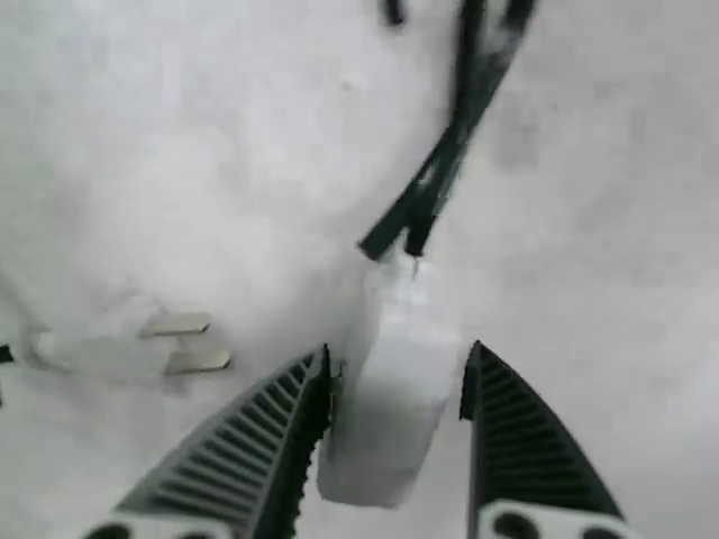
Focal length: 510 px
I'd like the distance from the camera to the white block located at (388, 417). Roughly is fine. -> 111mm
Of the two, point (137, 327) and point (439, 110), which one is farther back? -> point (137, 327)
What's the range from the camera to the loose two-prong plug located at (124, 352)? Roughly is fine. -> 122mm
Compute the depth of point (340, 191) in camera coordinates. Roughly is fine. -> 103mm
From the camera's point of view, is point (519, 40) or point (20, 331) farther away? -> point (20, 331)
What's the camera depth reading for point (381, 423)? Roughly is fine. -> 112mm
